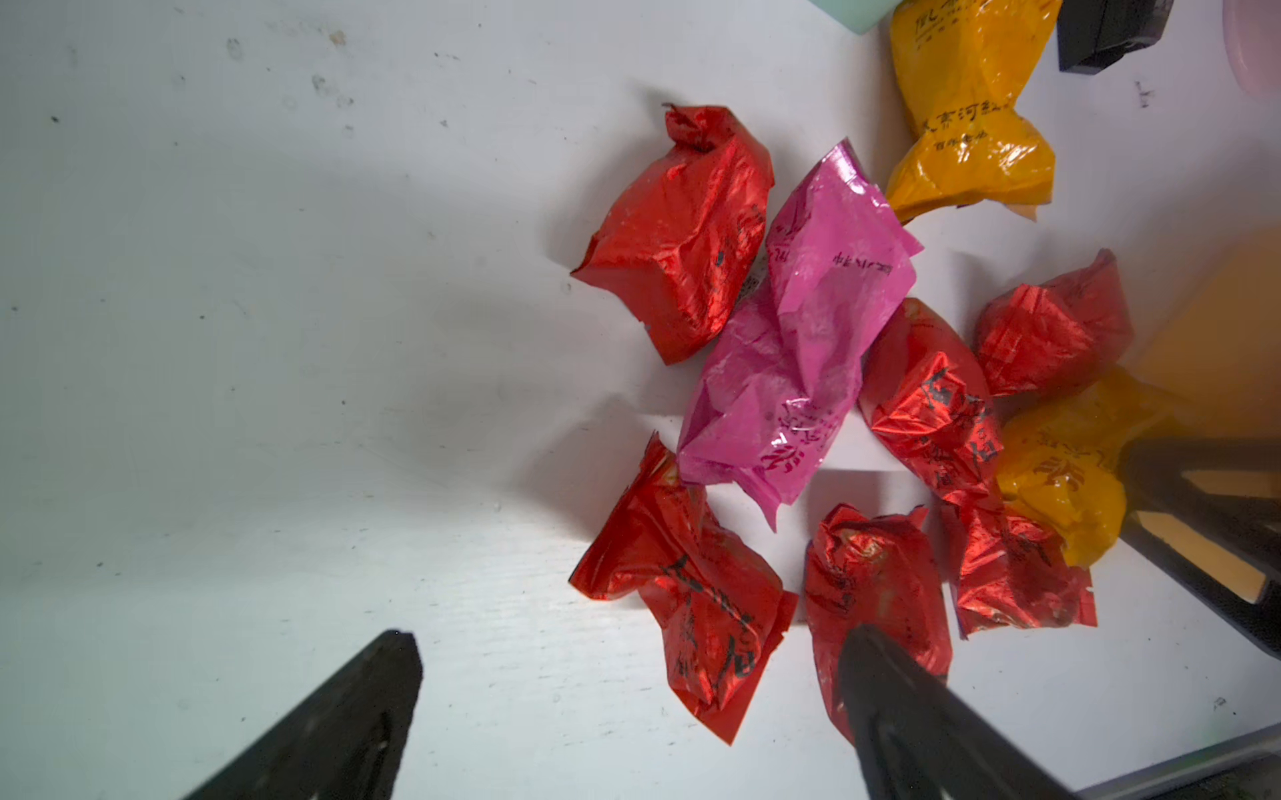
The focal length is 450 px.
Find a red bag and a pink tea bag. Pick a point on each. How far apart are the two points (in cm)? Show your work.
Red bag: at (673, 245), depth ≈ 14.1 cm
Pink tea bag: at (780, 381), depth ≈ 14.6 cm
Gap in the image plane ≈ 5.3 cm
Depth gap = 14.6 - 14.1 = 0.5 cm
Total distance = √(gap in the image plane² + depth gap²) = √(5.3² + 0.5²) = 5.3 cm
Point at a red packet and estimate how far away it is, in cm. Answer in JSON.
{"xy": [874, 581], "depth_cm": 17.8}
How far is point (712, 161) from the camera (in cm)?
13.9
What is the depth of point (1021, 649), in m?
0.251
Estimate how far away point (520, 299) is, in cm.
15.8
